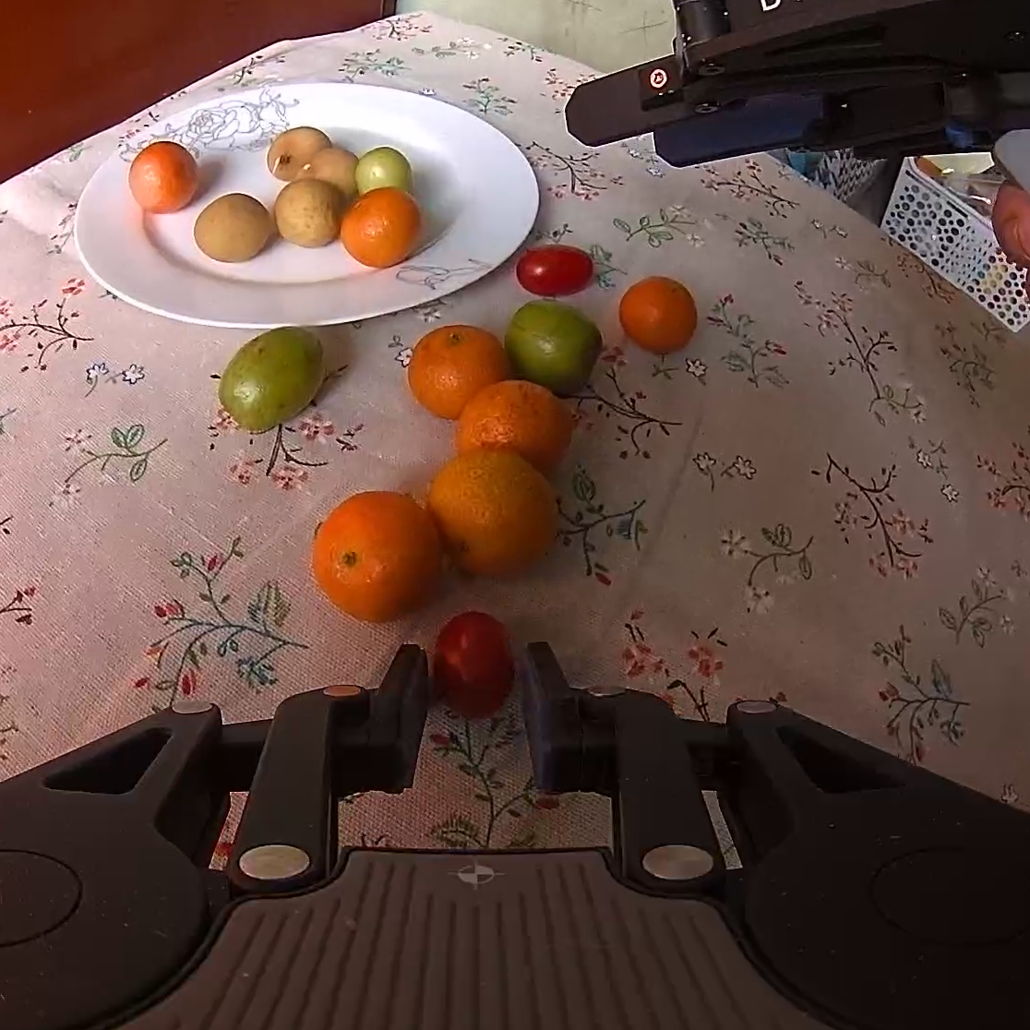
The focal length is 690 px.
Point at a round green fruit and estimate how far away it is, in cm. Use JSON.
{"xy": [553, 343], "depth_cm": 22.0}
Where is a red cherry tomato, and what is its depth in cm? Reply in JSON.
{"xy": [473, 664], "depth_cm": 16.0}
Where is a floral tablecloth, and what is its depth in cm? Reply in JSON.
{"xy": [847, 504], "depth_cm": 22.8}
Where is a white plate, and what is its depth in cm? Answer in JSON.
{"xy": [478, 162], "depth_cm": 29.9}
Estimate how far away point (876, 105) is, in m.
0.149
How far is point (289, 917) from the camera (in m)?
0.052
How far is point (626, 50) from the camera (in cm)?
37.2
